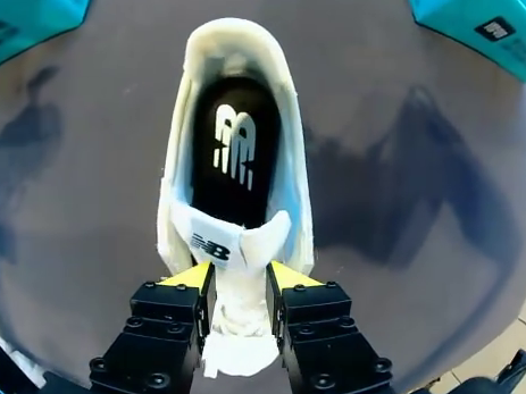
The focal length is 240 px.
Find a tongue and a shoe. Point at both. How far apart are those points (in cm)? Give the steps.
Tongue: at (234, 248), depth: about 10.7 cm
Shoe: at (211, 224), depth: about 10.4 cm
Gap across the image: about 1.6 cm
Depth gap = 10.7 - 10.4 = 0.3 cm
Straight-line distance = sqrt(gap across the image^2 + depth gap^2) = sqrt(1.6^2 + 0.3^2) = 1.6 cm
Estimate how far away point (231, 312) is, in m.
0.136
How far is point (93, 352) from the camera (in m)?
0.241
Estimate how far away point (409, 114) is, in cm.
20.1
